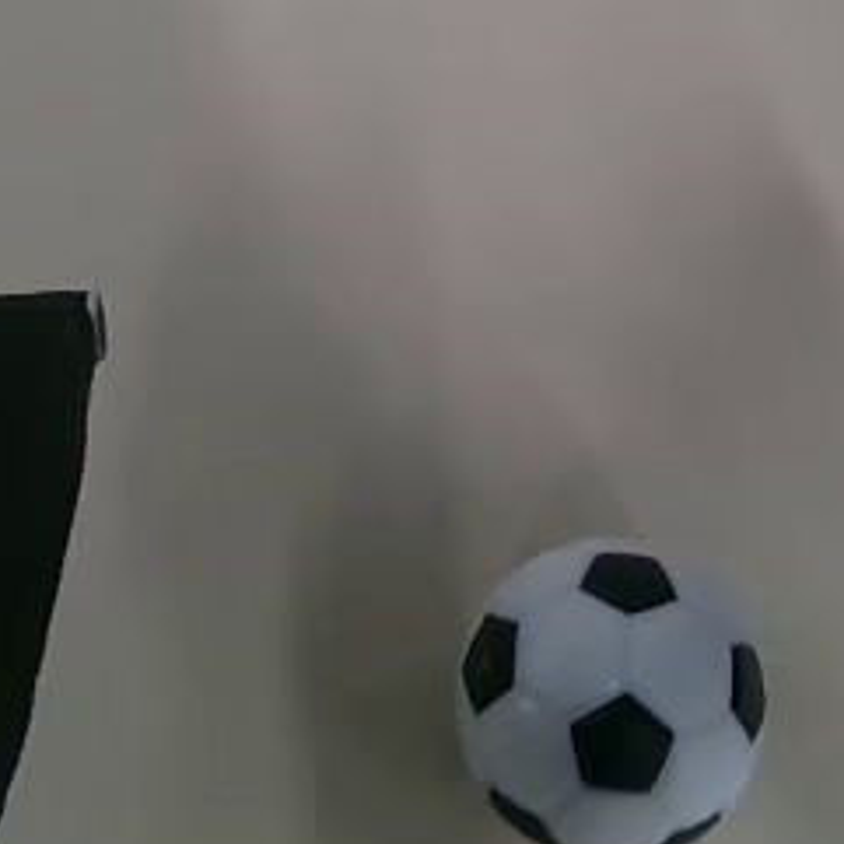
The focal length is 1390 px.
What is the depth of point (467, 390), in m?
0.133
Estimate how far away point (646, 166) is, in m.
0.149
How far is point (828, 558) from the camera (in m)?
0.125
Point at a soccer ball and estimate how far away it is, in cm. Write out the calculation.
Location: (614, 684)
Edge pixels: (470, 639), (750, 768)
Apparent span = √((750 − 470)² + (768 − 639)²) = 308 px
True span ≈ 2.4 cm
Depth = focal length × true span / apparent span = 1390 × 2.4 / 308 = 10.8 cm
